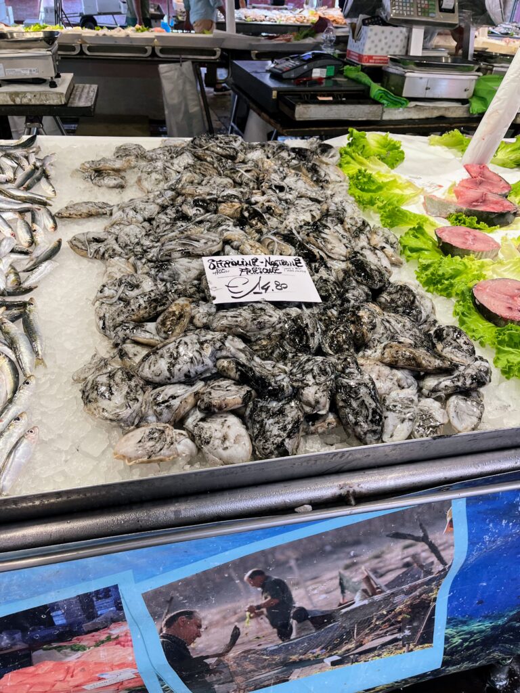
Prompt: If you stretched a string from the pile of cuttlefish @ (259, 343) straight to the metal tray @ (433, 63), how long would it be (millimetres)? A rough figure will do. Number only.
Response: 1347

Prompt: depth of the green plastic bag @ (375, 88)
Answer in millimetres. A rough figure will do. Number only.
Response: 1909

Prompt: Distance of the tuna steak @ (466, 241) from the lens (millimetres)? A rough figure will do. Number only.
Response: 1336

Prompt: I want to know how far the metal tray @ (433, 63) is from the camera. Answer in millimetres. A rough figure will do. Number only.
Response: 1951

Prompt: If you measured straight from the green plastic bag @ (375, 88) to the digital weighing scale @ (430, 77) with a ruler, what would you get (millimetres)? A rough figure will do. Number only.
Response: 179

